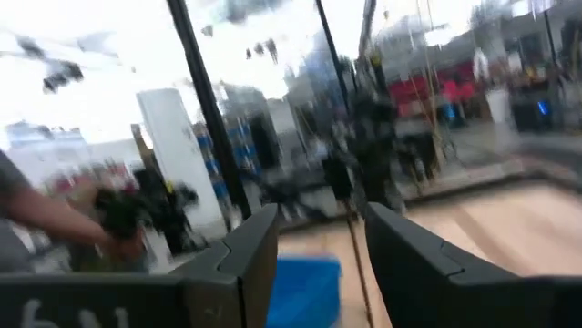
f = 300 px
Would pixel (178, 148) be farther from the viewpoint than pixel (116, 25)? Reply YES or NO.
NO
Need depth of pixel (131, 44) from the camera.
approx. 313 cm
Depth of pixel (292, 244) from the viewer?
approx. 68 cm
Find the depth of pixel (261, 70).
approx. 321 cm
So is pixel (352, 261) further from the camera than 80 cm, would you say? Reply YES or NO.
NO
